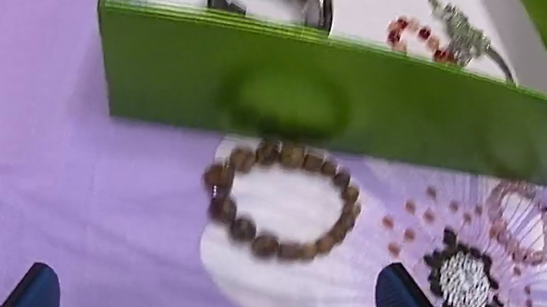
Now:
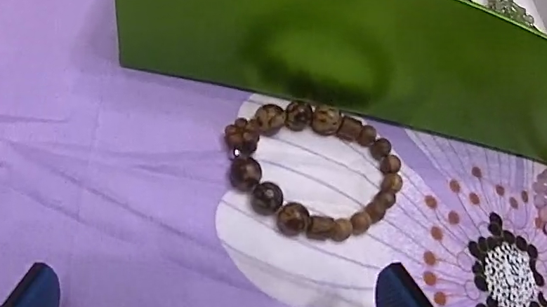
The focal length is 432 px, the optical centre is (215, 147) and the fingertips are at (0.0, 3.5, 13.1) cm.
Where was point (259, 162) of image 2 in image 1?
[234, 199]
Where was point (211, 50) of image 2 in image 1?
[189, 101]
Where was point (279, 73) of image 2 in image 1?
[250, 118]
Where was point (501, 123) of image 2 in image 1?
[457, 146]
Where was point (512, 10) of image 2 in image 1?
[468, 36]
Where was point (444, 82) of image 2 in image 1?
[401, 117]
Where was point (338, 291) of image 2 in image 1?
[307, 304]
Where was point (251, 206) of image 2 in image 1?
[229, 236]
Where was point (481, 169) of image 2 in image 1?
[435, 190]
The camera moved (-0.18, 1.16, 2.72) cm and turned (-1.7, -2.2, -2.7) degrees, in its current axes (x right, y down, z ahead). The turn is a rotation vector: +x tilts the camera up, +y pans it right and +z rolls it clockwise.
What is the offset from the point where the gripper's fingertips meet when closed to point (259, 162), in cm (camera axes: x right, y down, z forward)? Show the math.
Same point in image 1: (234, 199)
Lens distortion: small
Without the rotation = (234, 199) rotated by (1.7, 2.2, 2.7) degrees = (248, 187)
Disparity in y = 187 - 162 = 25 px
Pixels from centre = 187 - 147 = 40 px
Depth = (focal length * move down - pixels from centre * move ahead) / disparity = (432 * 1.16 - 40 * 2.72) / 25 = (501.12 - 108.8) / 25 = 392.32 / 25 = 15.7 cm
Right of the camera = (x - centre x) * depth / focal length = (259 - 215) * 15.7 / 432 = 1.6 cm
Down from the camera = (y - centre y) * depth / focal length = (162 - 147) * 15.7 / 432 = 0.5 cm
From the fingertips = (right, down, depth) - fingertips = (1.6, 0.5, 15.7) - (0.0, 3.5, 13.1) = (1.6, -3.0, 2.6) cm
Between the fingers? no
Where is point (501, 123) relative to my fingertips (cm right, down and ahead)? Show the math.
Same point in image 1: (457, 146)
Lens distortion: too large to triangulate
Depth ≈ 16.2 cm
Right of the camera ≈ 12.8 cm
Down from the camera ≈ -1.1 cm
From the fingertips = (right, down, depth) - fingertips = (12.8, -1.1, 16.2) - (0.0, 3.5, 13.1) = (12.8, -4.6, 3.1) cm
Between the fingers? no
